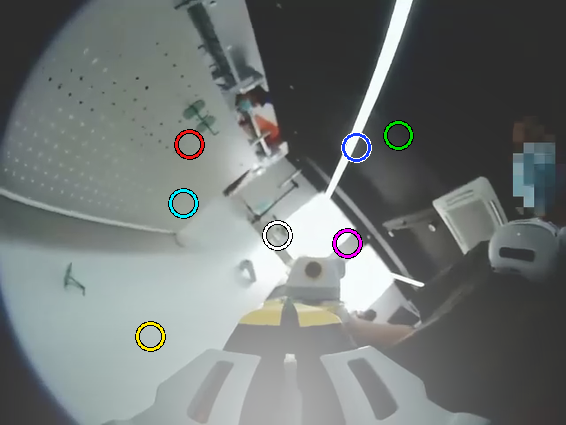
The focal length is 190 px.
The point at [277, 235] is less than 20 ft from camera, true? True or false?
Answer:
true
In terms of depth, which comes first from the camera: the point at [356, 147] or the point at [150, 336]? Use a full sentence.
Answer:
Of the point at [356, 147] and the point at [150, 336], the shallower in depth is the point at [150, 336].
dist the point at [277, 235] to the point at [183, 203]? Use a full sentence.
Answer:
The distance separating the point at [277, 235] and the point at [183, 203] is roughly 11.2 ft.
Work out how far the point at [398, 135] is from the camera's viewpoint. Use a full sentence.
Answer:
Looking through the camera, the point at [398, 135] is about 6.8 ft away.
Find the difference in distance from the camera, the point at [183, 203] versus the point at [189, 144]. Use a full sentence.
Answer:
Relative to the point at [189, 144], the point at [183, 203] is further back by 0.5 ft.
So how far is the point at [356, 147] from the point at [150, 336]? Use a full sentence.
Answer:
Measured point to point, the point at [356, 147] and the point at [150, 336] are 11.7 ft apart.
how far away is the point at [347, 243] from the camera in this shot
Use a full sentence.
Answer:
The estimated depth of the point at [347, 243] from the camera is 17.3 ft.
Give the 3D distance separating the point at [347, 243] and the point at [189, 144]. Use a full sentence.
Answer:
Measured in 3D, the distance from the point at [347, 243] to the point at [189, 144] is 17.7 ft.
